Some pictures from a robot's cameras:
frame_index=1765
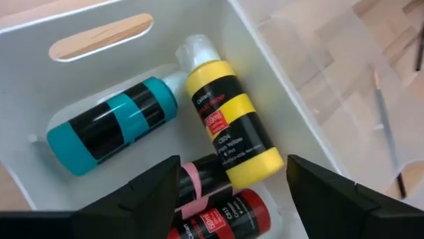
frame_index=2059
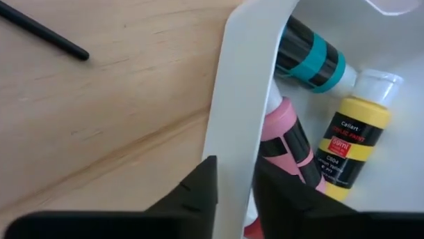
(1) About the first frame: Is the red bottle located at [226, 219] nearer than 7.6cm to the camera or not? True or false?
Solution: false
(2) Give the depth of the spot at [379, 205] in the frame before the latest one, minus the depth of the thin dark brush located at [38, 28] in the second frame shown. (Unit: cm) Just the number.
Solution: -4
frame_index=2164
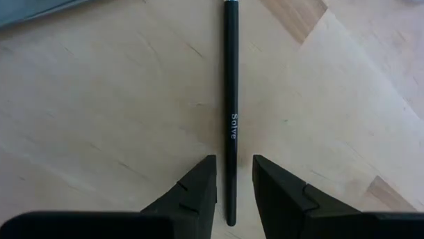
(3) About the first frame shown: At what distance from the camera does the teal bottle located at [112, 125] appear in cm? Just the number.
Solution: 13
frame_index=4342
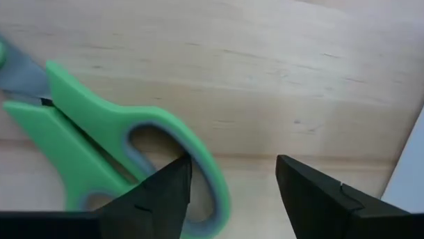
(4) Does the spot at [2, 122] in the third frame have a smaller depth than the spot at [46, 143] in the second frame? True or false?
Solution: true
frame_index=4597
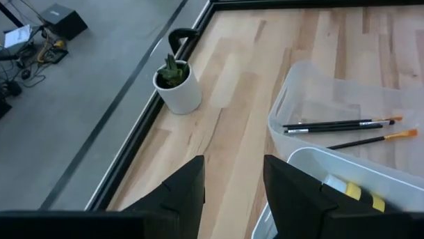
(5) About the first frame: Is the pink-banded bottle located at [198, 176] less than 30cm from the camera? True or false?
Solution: true
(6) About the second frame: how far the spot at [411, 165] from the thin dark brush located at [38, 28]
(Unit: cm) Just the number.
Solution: 24
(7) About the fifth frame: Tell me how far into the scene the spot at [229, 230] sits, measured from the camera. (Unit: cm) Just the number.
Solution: 31
